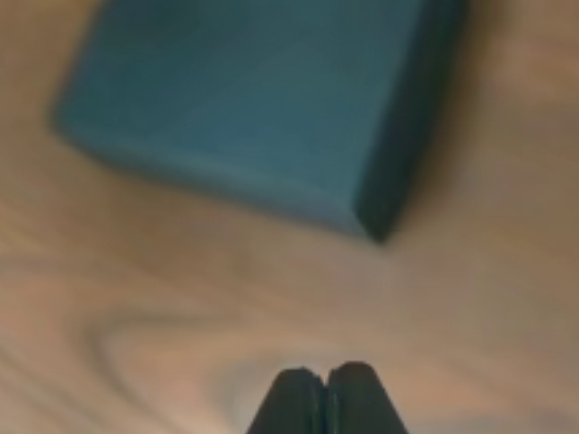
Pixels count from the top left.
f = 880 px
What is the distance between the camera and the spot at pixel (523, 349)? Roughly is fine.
48 centimeters.

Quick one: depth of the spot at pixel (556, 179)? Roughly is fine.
50 centimeters.

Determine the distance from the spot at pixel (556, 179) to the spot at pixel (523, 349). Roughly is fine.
10 centimeters.

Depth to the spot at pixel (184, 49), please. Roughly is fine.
50 centimeters.

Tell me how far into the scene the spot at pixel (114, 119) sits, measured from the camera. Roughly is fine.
51 centimeters.

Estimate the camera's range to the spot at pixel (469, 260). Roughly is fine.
51 centimeters.

